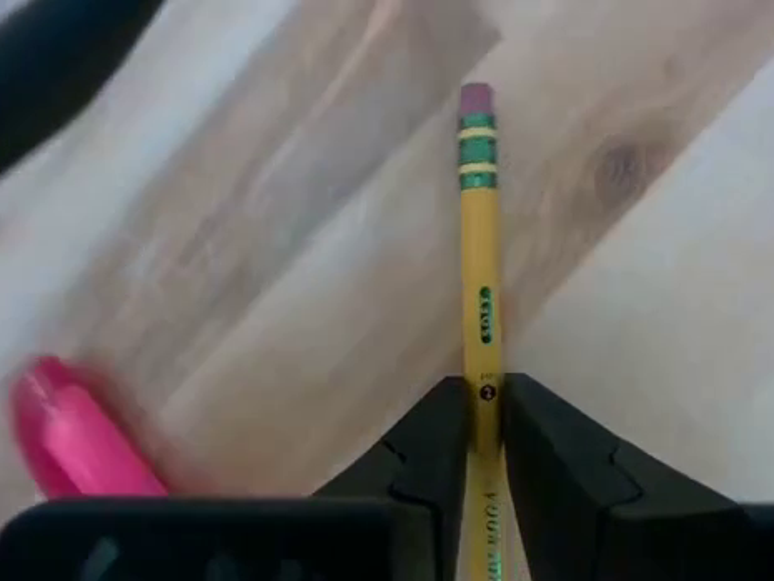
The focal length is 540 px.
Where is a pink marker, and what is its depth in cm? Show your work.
Pixel: (77, 436)
Edges: (32, 478), (114, 418)
Apparent size = √((114 - 32)² + (478 - 418)²) = 102 px
Actual size ≈ 1.9 cm
Depth = focal length · actual size / apparent size = 540 · 1.9 / 102 = 10.1 cm
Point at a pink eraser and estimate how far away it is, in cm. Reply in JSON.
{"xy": [476, 99], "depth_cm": 10.7}
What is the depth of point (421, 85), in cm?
11.5
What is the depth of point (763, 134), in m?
0.11
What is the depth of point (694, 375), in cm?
11.3
